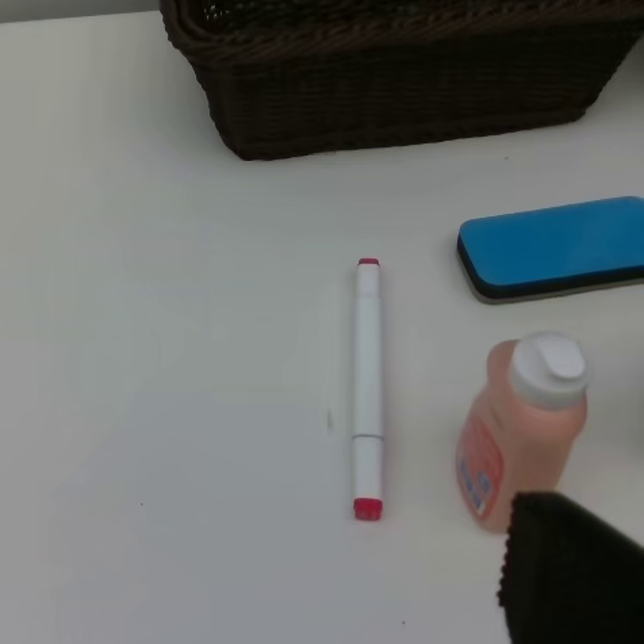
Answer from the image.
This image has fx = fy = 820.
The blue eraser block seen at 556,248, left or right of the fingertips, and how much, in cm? To line the gripper up with the blue eraser block seen at 556,248, it needs to move 19cm right.
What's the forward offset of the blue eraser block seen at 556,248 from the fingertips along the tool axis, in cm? Measured along the approach axis, the fingertips are short of the blue eraser block seen at 556,248 by 33cm.
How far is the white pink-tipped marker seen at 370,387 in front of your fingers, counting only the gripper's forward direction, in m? The gripper's remaining advance to be level with the white pink-tipped marker seen at 370,387 is 0.26m.
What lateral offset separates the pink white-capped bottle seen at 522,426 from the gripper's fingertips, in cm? The side offset from the fingertips to the pink white-capped bottle seen at 522,426 works out to 11cm right.
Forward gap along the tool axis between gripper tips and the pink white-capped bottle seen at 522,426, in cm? Counting only the direction the gripper points, the pink white-capped bottle seen at 522,426 is ahead of the jaw tips by 16cm.
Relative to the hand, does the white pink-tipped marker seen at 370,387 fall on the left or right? Measured against the claw, the white pink-tipped marker seen at 370,387 lies right.
